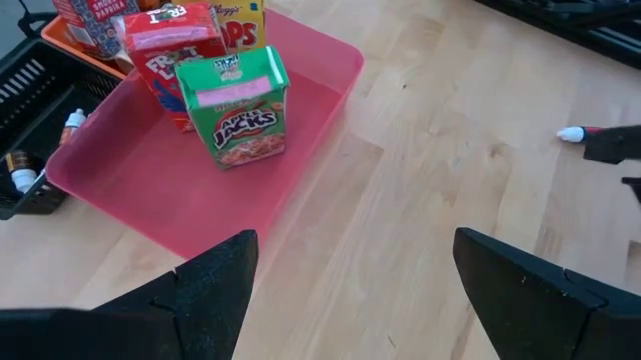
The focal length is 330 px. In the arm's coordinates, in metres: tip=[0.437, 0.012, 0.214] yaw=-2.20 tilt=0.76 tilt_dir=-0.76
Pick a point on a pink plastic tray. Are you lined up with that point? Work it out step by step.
Pink plastic tray: pixel (134, 166)
Spot straight below the gripper: (307, 292)
Gap right in the picture ≈ -0.183 m
Gap up in the picture ≈ 0.122 m
Picture right, in the arm's axes = (cos(yaw), sin(yaw)) = (cos(-2.20), sin(-2.20)) = (-0.589, -0.808)
Picture up, in the arm's axes = (-sin(yaw), cos(yaw)) = (0.808, -0.589)
Move = gap right × picture right + gap up × picture up = -0.183 × (-0.589, -0.808) + 0.122 × (0.808, -0.589) = (0.206, 0.076) m
Goal = tip + move = (0.437, 0.012) + (0.206, 0.076) = (0.643, 0.088) m
Length of the move = √(0.206² + 0.076²) = 0.220 m
Lined up (within 0.02 m)? 0.220 ≥ 0.02, so no
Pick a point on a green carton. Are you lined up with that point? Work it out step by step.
Green carton: pixel (234, 85)
Spot straight below the gripper: (307, 292)
Gap right in the picture ≈ -0.065 m
Gap up in the picture ≈ 0.135 m
Picture right, in the arm's axes = (cos(yaw), sin(yaw)) = (cos(-2.20), sin(-2.20)) = (-0.589, -0.808)
Picture up, in the arm's axes = (-sin(yaw), cos(yaw)) = (0.808, -0.589)
Move = gap right × picture right + gap up × picture up = -0.065 × (-0.589, -0.808) + 0.135 × (0.808, -0.589) = (0.147, -0.027) m
Goal = tip + move = (0.437, 0.012) + (0.147, -0.027) = (0.584, -0.015) m
Length of the move = √(0.147² + (-0.027)²) = 0.149 m
Lined up (within 0.02 m)? 0.149 ≥ 0.02, so no
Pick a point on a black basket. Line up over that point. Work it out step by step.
Black basket: pixel (52, 84)
Spot straight below the gripper: (307, 292)
Gap right in the picture ≈ -0.276 m
Gap up in the picture ≈ 0.205 m
Picture right, in the arm's axes = (cos(yaw), sin(yaw)) = (cos(-2.20), sin(-2.20)) = (-0.589, -0.808)
Picture up, in the arm's axes = (-sin(yaw), cos(yaw)) = (0.808, -0.589)
Move = gap right × picture right + gap up × picture up = -0.276 × (-0.589, -0.808) + 0.205 × (0.808, -0.589) = (0.328, 0.102) m
Goal = tip + move = (0.437, 0.012) + (0.328, 0.102) = (0.765, 0.114) m
Length of the move = √(0.328² + 0.102²) = 0.343 m
Lined up already (within 0.02 m)? 0.343 ≥ 0.02, so no
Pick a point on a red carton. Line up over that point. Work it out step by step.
Red carton: pixel (172, 34)
Spot straight below the gripper: (307, 292)
Gap right in the picture ≈ -0.114 m
Gap up in the picture ≈ 0.172 m
Picture right, in the arm's axes = (cos(yaw), sin(yaw)) = (cos(-2.20), sin(-2.20)) = (-0.589, -0.808)
Picture up, in the arm's axes = (-sin(yaw), cos(yaw)) = (0.808, -0.589)
Move = gap right × picture right + gap up × picture up = -0.114 × (-0.589, -0.808) + 0.172 × (0.808, -0.589) = (0.206, -0.009) m
Goal = tip + move = (0.437, 0.012) + (0.206, -0.009) = (0.643, 0.003) m
Length of the move = √(0.206² + (-0.009)²) = 0.206 m
Lined up already (within 0.02 m)? 0.206 ≥ 0.02, so no
